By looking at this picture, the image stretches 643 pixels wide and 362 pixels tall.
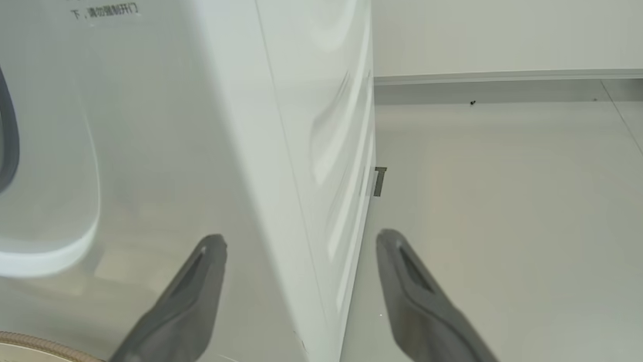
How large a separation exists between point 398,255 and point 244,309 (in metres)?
0.21

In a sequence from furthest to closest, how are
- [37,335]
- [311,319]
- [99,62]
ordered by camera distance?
[37,335] → [311,319] → [99,62]

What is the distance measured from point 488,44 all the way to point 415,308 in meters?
0.83

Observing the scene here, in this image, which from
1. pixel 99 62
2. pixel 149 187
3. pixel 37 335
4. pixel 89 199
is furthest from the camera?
pixel 37 335

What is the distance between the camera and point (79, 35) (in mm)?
155

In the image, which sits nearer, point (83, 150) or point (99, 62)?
point (99, 62)

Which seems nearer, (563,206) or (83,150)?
(83,150)

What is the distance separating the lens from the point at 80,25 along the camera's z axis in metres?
0.15

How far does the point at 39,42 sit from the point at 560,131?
0.86 metres

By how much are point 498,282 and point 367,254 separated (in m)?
0.19

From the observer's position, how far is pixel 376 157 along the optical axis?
79.2 cm

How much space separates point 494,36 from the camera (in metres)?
0.78

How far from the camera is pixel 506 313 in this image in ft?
1.64

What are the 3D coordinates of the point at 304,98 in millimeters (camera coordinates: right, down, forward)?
(-12, -57, 271)

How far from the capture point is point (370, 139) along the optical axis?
0.64 m

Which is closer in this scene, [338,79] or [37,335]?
[338,79]

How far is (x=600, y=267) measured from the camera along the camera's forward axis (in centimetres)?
53.6

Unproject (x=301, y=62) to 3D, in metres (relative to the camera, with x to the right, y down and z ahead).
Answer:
(-0.014, -0.077, 0.257)

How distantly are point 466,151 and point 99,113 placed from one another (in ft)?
2.34

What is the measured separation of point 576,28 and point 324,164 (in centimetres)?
68.7

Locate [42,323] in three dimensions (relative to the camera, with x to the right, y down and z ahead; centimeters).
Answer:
(-32.9, 16.6, 41.1)

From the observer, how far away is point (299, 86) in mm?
256

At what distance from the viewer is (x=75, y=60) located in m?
0.16
